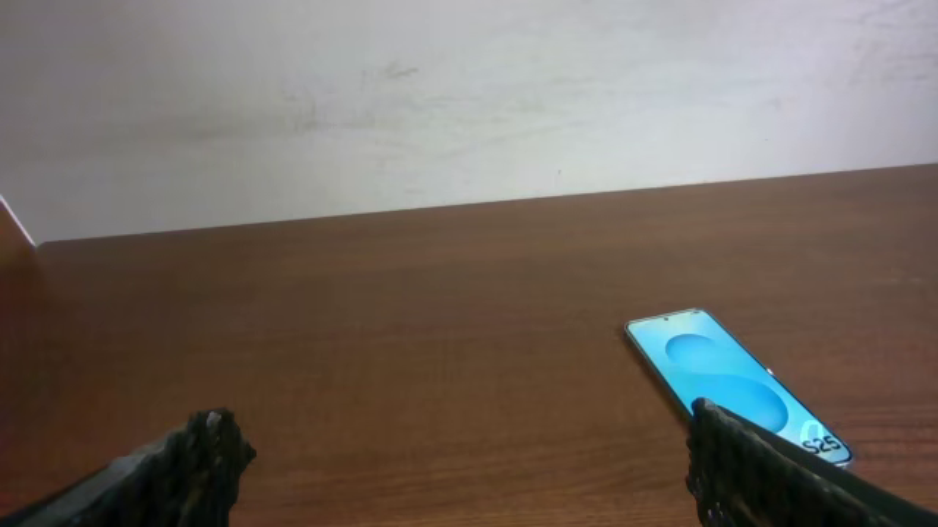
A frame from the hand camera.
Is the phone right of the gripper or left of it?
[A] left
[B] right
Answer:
B
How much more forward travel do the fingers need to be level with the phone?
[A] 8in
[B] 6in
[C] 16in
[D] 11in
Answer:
A
